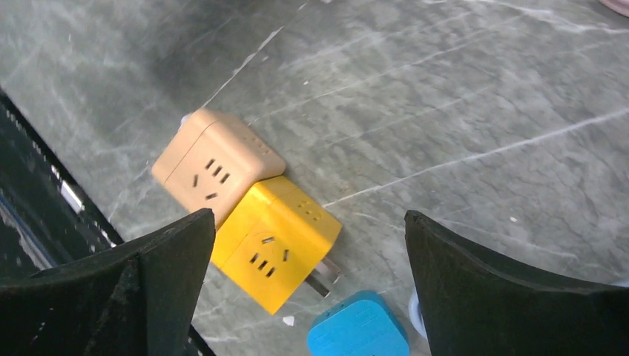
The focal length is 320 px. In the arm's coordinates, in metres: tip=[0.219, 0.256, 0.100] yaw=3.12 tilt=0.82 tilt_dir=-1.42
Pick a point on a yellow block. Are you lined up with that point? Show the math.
Yellow block: pixel (278, 231)
Going straight down, the gripper lands at: (336, 194)
Offset right in the image ≈ -0.025 m
Offset up in the image ≈ -0.016 m
Image right, in the arm's axes = (cos(yaw), sin(yaw)) = (cos(3.12), sin(3.12)) = (-1.000, 0.022)
Image up, in the arm's axes = (-sin(yaw), cos(yaw)) = (-0.022, -1.000)
Move = offset right · image right + offset up · image up = -0.025 · (-1.000, 0.022) + (-0.016) · (-0.022, -1.000) = (0.025, 0.015) m
New position = tip + move = (0.219, 0.256) + (0.025, 0.015) = (0.244, 0.271) m
Length of the move = √(0.025² + 0.015²) = 0.029 m
Lined up (within 0.02 m)? 0.029 ≥ 0.02, so no
